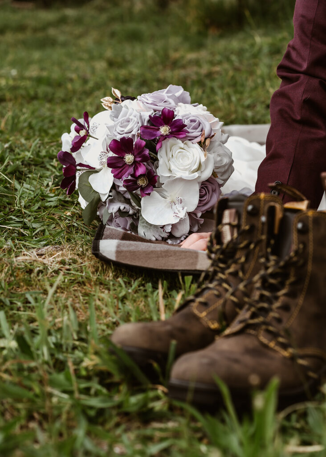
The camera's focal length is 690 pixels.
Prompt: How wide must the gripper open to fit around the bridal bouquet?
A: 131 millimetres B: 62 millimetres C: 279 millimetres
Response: C

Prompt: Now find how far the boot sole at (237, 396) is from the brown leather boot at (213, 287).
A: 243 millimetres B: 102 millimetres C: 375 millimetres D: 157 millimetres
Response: D

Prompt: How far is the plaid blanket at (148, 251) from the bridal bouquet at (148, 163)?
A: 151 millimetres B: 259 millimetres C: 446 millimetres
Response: A

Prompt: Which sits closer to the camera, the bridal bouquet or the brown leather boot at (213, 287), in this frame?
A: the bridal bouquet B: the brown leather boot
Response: B

